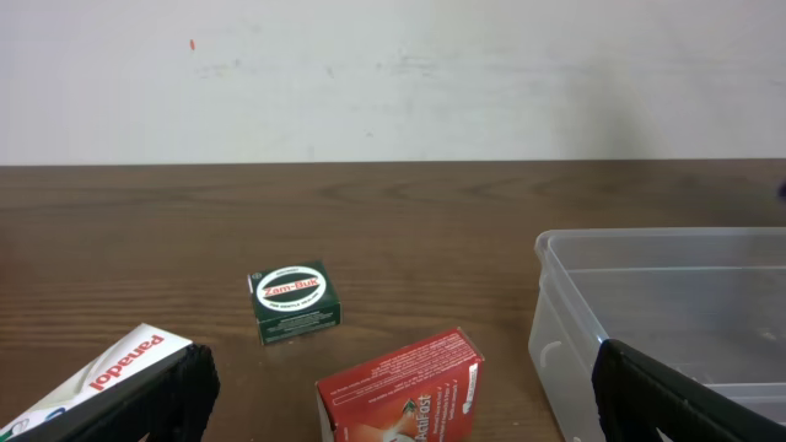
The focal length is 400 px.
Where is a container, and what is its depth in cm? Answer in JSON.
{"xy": [676, 290], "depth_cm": 30.0}
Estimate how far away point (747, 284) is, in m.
0.305
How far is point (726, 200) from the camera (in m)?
0.538
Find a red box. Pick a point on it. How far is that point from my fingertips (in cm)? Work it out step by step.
Where the fingertips would meet: at (392, 362), depth ≈ 9.5 cm
Red box: at (399, 399), depth ≈ 19.5 cm
Ahead = object depth - fingertip depth = 19.5 - 9.5 = 10.0 cm
Right of the fingertips ≈ 0.2 cm
Down from the fingertips ≈ 5.4 cm
Straight-line distance = sqrt(ahead^2 + right^2 + down^2) = sqrt(10.0^2 + 0.2^2 + 5.4^2) = 11.4 cm
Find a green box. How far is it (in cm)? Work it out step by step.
Position in the image: (296, 302)
Edges: (255, 310), (335, 290)
Apparent size = sqrt((335 - 255)^2 + (310 - 290)^2) = 82 px
Real size ≈ 6.3 cm
Depth = focal length * real size / apparent size = 400 * 6.3 / 82 = 30.7 cm
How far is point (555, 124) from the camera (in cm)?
60.9
